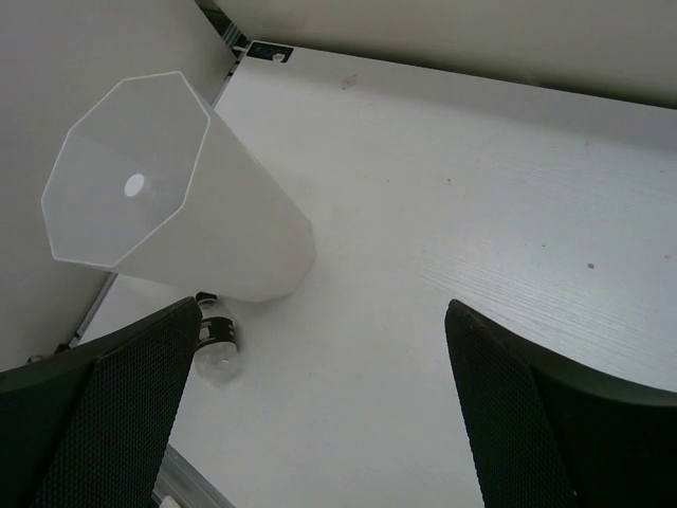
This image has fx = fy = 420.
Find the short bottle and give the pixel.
218,346
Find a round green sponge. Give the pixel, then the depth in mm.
No round green sponge visible.
